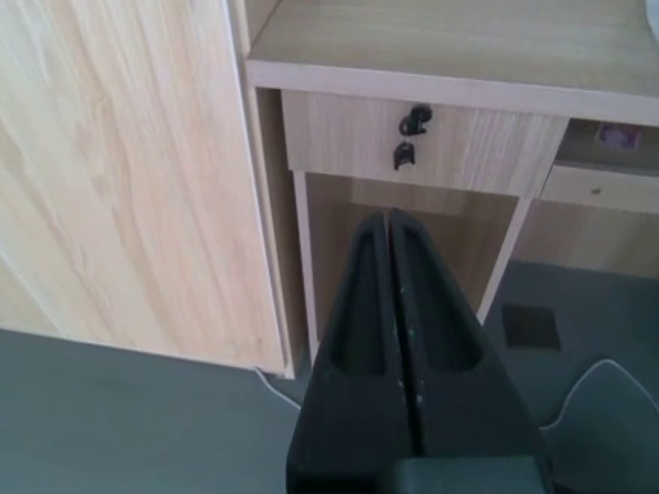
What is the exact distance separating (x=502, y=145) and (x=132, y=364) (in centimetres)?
83.1

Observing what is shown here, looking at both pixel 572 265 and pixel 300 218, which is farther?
pixel 572 265

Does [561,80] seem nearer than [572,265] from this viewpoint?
Yes

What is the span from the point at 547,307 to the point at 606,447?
0.308 meters

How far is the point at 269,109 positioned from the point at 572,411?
835 mm

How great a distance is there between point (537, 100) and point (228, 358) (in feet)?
2.252

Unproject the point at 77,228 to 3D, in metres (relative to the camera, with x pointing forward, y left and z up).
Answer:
(0.698, 0.357, 0.025)

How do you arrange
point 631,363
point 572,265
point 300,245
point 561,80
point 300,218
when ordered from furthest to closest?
point 572,265
point 631,363
point 300,245
point 300,218
point 561,80

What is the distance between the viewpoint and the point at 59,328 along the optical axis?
3.042 ft

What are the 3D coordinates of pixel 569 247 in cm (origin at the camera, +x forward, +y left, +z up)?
(113.5, -56.0, -0.1)

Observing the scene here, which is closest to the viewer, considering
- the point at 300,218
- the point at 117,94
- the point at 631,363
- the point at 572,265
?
the point at 117,94

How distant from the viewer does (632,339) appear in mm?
1051

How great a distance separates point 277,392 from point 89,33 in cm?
71.2

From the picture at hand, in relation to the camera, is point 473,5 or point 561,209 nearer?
point 473,5

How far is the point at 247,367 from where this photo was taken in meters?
0.935

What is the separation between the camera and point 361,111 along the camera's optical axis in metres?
0.514

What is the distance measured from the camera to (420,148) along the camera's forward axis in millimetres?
541

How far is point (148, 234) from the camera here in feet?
2.251

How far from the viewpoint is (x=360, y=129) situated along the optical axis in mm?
532

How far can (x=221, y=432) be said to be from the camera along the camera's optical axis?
918 millimetres

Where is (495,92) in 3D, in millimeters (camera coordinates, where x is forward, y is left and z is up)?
(467, -159, 148)

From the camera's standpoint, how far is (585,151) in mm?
551

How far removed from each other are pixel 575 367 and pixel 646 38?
708 mm
